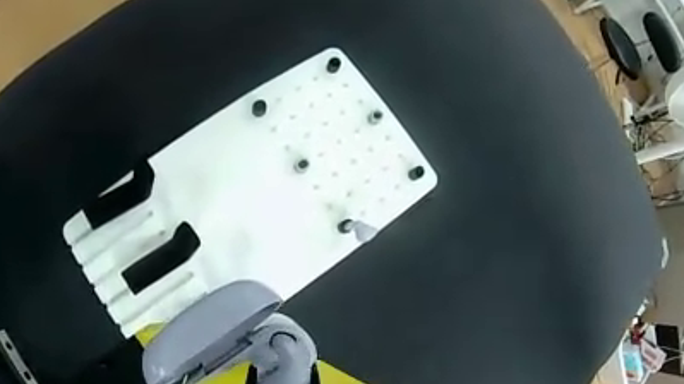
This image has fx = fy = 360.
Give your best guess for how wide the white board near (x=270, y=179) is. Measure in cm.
About 16.0cm
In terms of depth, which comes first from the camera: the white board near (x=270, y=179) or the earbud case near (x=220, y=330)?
The earbud case
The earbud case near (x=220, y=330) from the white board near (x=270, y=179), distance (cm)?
About 20.8cm
